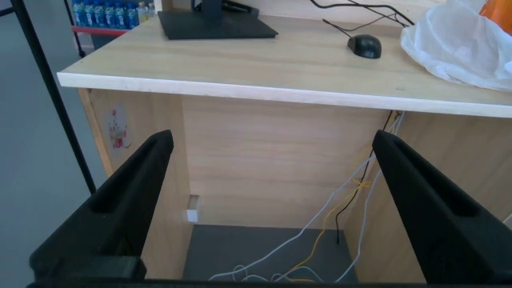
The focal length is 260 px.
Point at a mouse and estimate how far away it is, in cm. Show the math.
Pixel: (365, 46)
Edges: (348, 42), (381, 49)
Apparent size = sqrt((381 - 348)**2 + (49 - 42)**2) = 34 px
Real size ~ 6.5 cm
Distance = focal length * real size / apparent size = 260 * 6.5 / 34 = 49.7 cm
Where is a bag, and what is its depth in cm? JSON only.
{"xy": [456, 42], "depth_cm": 41.2}
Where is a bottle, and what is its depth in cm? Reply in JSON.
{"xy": [122, 15], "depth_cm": 166.2}
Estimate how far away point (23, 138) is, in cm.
154.6
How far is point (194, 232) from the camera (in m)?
1.222
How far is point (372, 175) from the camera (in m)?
1.038
